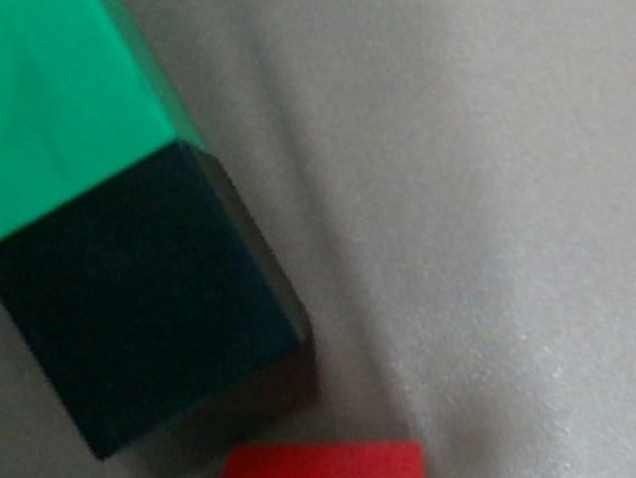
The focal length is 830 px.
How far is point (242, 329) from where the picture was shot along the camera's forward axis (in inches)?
4.74

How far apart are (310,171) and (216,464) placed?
58mm

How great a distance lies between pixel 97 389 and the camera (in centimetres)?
12.1

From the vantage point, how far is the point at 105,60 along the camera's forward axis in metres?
0.12

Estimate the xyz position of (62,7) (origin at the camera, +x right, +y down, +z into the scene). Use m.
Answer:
(-0.036, -0.033, 0.120)

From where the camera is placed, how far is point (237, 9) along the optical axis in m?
0.15

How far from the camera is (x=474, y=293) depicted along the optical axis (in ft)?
0.51

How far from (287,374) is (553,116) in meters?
0.07

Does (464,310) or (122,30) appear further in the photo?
(464,310)

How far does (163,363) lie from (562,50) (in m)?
0.09

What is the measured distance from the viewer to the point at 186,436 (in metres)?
0.16

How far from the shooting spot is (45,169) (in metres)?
0.12

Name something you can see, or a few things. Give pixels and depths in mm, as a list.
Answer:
- black cube [148,301]: 120 mm
- green cube [11,109]: 120 mm

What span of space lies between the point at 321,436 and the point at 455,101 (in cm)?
6.8

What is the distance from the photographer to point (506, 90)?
15.3 centimetres

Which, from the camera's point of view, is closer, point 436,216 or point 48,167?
point 48,167

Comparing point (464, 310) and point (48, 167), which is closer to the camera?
point (48, 167)

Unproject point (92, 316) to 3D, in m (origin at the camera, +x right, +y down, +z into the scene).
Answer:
(-0.032, 0.011, 0.121)
